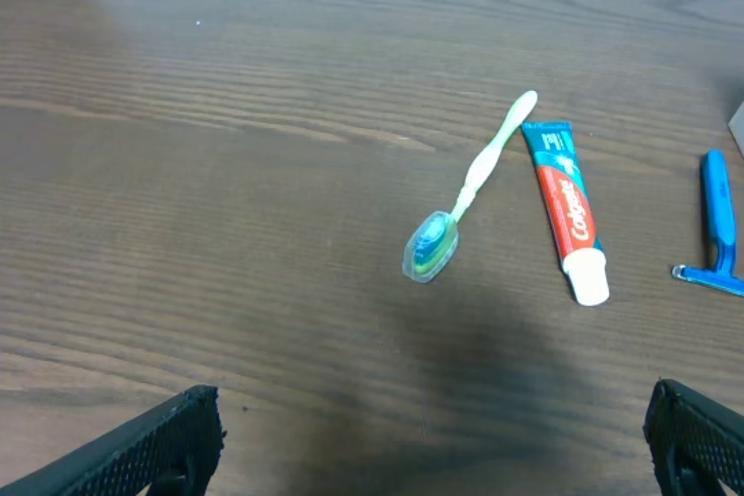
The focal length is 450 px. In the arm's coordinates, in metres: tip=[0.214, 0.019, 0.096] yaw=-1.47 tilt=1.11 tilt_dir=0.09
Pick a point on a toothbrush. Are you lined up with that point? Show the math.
Toothbrush: at (431, 245)
Spot straight below the gripper: (411, 493)
Error right in the picture ≈ 0.007 m
Error up in the picture ≈ 0.113 m
Picture right, in the arm's axes = (cos(yaw), sin(yaw)) = (cos(-1.47), sin(-1.47)) = (0.101, -0.995)
Picture up, in the arm's axes = (-sin(yaw), cos(yaw)) = (0.995, 0.101)
Move = error right * picture right + error up * picture up = 0.007 * (0.101, -0.995) + 0.113 * (0.995, 0.101) = (0.113, 0.004) m
Goal = tip + move = (0.214, 0.019) + (0.113, 0.004) = (0.327, 0.023) m
Length of the move = sqrt(0.113^2 + 0.004^2) = 0.113 m
Lined up (within 0.02 m)? 0.113 >= 0.02, so no
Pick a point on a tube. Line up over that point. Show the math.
Tube: at (549, 139)
Spot straight below the gripper: (411, 493)
Error right in the picture ≈ 0.084 m
Error up in the picture ≈ 0.206 m
Picture right, in the arm's axes = (cos(yaw), sin(yaw)) = (cos(-1.47), sin(-1.47)) = (0.101, -0.995)
Picture up, in the arm's axes = (-sin(yaw), cos(yaw)) = (0.995, 0.101)
Move = error right * picture right + error up * picture up = 0.084 * (0.101, -0.995) + 0.206 * (0.995, 0.101) = (0.213, -0.063) m
Goal = tip + move = (0.214, 0.019) + (0.213, -0.063) = (0.427, -0.044) m
Length of the move = sqrt(0.213^2 + (-0.063)^2) = 0.222 m
Lined up already (within 0.02 m)? 0.222 >= 0.02, so no
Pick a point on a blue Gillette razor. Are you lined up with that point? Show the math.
Blue Gillette razor: at (717, 277)
Spot straight below the gripper: (411, 493)
Error right in the picture ≈ 0.158 m
Error up in the picture ≈ 0.102 m
Picture right, in the arm's axes = (cos(yaw), sin(yaw)) = (cos(-1.47), sin(-1.47)) = (0.101, -0.995)
Picture up, in the arm's axes = (-sin(yaw), cos(yaw)) = (0.995, 0.101)
Move = error right * picture right + error up * picture up = 0.158 * (0.101, -0.995) + 0.102 * (0.995, 0.101) = (0.117, -0.147) m
Goal = tip + move = (0.214, 0.019) + (0.117, -0.147) = (0.331, -0.128) m
Length of the move = sqrt(0.117^2 + (-0.147)^2) = 0.188 m
Lined up (within 0.02 m)? 0.188 >= 0.02, so no
